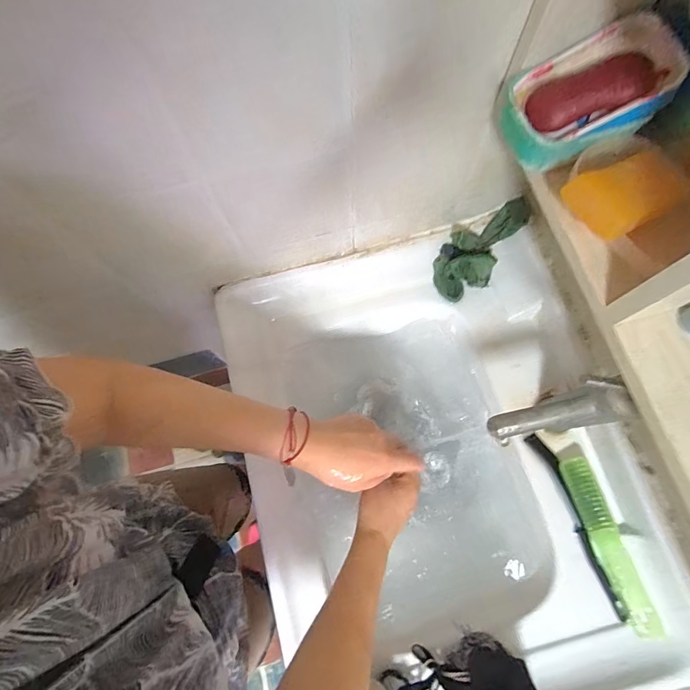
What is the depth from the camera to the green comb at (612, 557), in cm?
51.2
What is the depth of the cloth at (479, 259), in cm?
59.4
